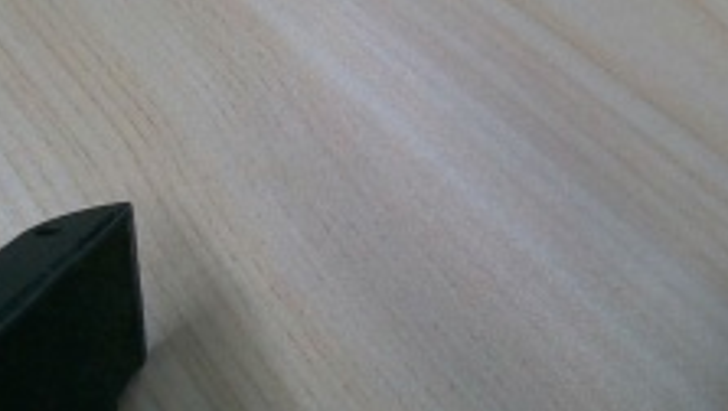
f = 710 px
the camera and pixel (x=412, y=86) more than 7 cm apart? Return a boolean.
true
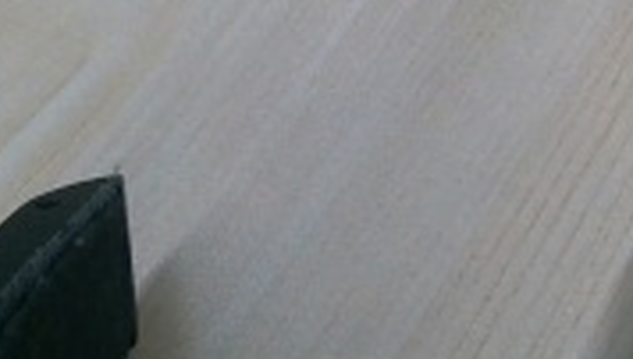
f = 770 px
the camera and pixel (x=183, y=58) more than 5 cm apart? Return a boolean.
true
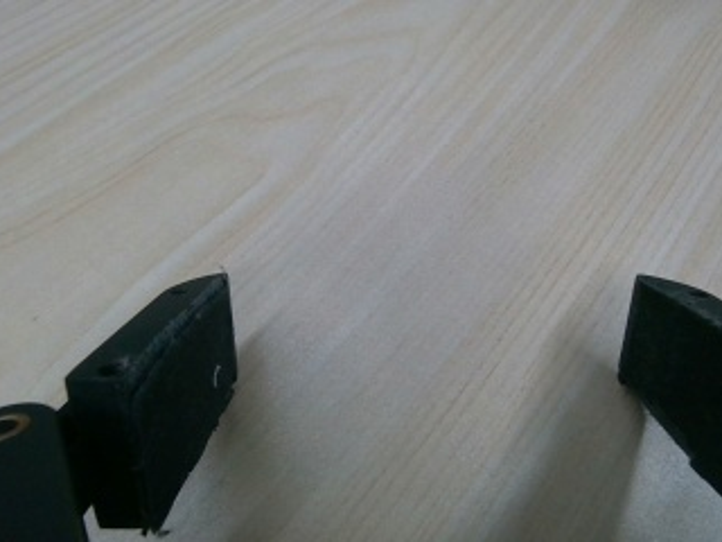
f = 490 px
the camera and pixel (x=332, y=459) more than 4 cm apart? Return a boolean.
true
